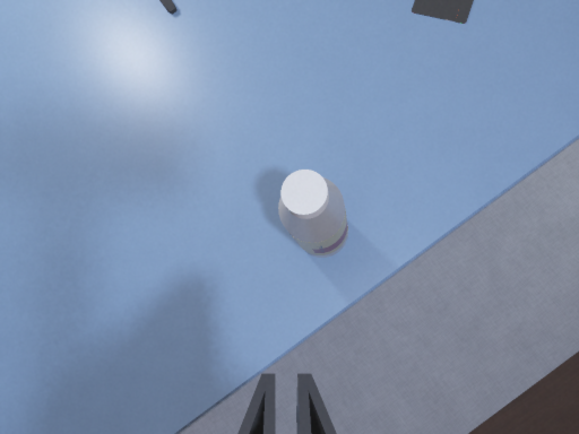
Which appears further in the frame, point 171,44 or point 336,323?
point 336,323

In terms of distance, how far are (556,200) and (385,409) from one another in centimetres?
60.0

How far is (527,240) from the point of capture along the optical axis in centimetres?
106.0

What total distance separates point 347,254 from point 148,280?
18.8 cm

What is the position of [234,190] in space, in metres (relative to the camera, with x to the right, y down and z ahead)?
(-0.052, -0.025, 0.456)

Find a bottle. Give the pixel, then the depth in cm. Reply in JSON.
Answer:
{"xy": [313, 213], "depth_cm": 30.4}

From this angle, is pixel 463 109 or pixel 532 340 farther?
pixel 532 340

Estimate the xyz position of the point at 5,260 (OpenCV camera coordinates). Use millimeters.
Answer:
(-284, 43, 477)

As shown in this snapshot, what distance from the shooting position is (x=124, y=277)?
45.3 cm

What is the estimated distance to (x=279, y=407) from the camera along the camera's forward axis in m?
1.061

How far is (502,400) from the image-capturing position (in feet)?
3.270

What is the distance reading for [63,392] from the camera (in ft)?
1.435

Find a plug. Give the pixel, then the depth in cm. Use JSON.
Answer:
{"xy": [169, 6], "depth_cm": 50.6}

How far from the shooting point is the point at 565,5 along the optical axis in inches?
17.58

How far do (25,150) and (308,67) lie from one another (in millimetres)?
308

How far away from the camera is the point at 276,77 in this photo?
1.561 feet

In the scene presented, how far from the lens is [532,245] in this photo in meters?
1.056

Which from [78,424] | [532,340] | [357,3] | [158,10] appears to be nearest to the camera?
[78,424]

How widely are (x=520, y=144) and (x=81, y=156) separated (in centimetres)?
42.3
